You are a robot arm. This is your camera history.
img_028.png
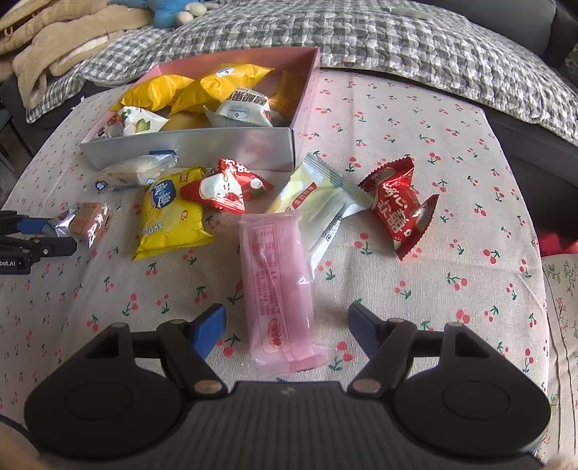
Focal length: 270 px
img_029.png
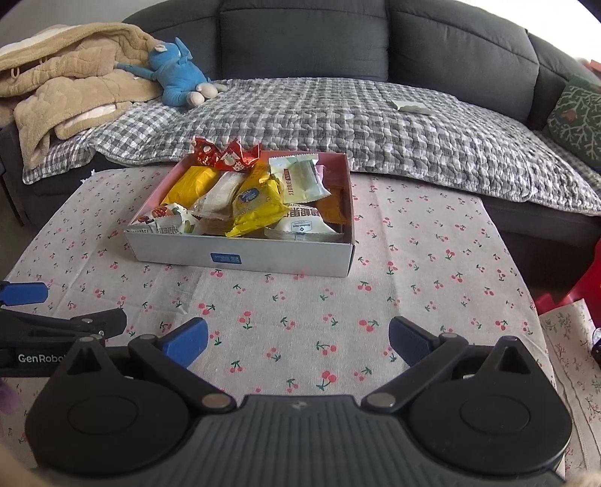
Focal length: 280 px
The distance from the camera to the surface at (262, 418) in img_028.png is 1.8 in.
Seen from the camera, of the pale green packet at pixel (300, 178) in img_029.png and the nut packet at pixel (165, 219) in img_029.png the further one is the pale green packet.
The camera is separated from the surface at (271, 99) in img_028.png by 9.3 in.
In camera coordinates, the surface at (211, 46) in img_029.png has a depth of 29.4 in.
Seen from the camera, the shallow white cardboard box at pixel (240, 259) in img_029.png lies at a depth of 11.0 in.
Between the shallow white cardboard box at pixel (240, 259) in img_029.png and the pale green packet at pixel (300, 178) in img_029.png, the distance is 4.8 in.
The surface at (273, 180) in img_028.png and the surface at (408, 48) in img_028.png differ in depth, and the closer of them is the surface at (273, 180) in img_028.png.
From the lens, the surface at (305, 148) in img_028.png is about 9.6 in away.
